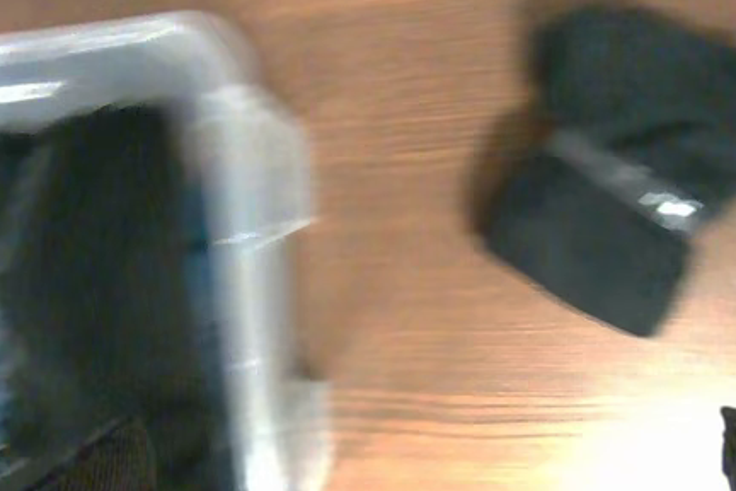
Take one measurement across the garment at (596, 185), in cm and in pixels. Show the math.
Physical size ≈ 15.3 cm
Opposite edges: (533, 278), (699, 35)
Apparent size = √((699 - 533)² + (278 - 35)²) = 294 px
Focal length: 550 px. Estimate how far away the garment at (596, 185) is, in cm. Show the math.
Distance = focal length × physical size / apparent size = 550 × 15.3 / 294 = 28.6 cm
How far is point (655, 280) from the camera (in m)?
0.295
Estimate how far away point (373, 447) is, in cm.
35.9
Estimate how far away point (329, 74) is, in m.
0.346
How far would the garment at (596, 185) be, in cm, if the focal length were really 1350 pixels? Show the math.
Distance = focal length × physical size / apparent size = 1350 × 15.3 / 294 = 70.3 cm
